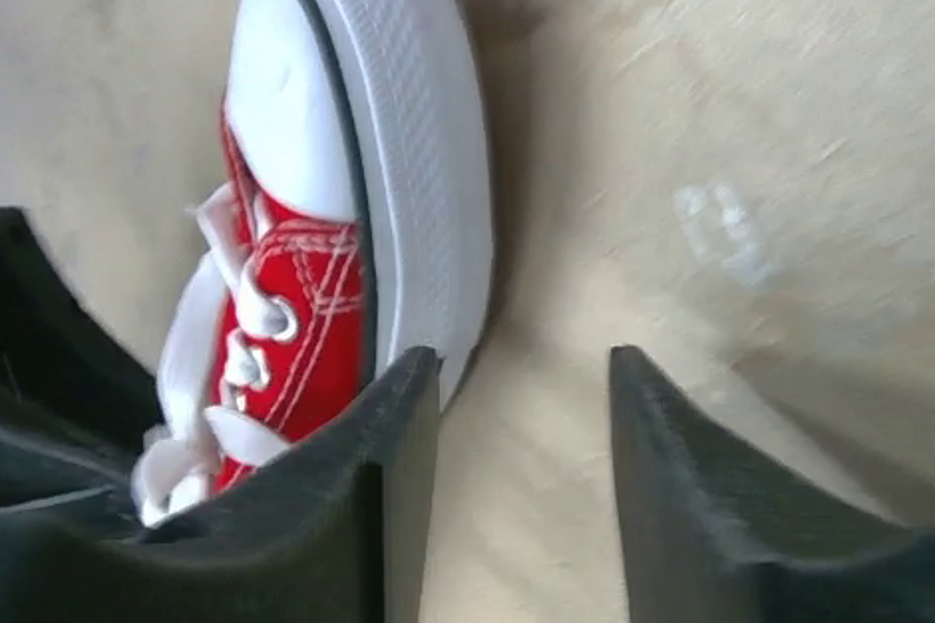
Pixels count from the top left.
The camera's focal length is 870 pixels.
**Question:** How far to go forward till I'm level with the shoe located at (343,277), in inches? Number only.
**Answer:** 1

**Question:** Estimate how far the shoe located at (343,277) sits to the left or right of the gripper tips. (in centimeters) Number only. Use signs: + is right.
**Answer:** -4

